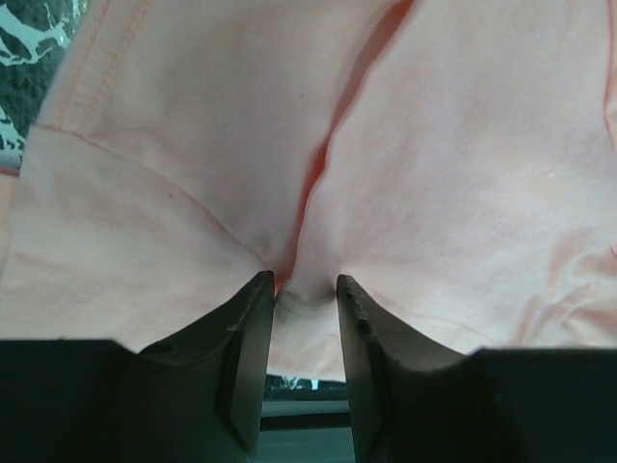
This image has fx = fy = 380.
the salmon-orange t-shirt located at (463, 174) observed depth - 153 mm
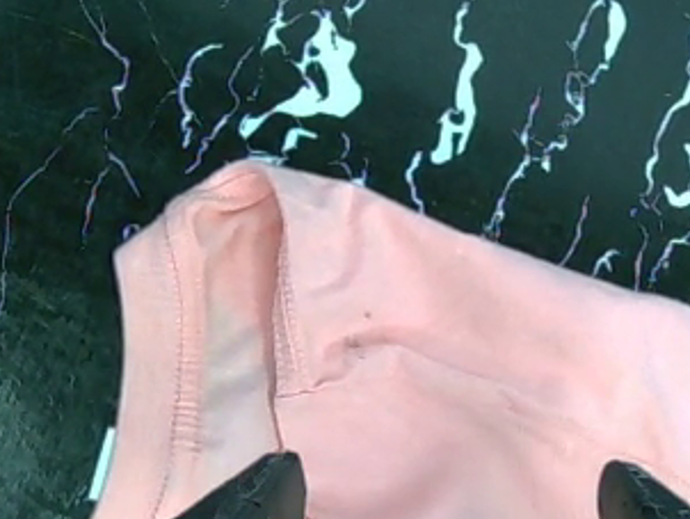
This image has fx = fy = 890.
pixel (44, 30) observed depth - 323 mm
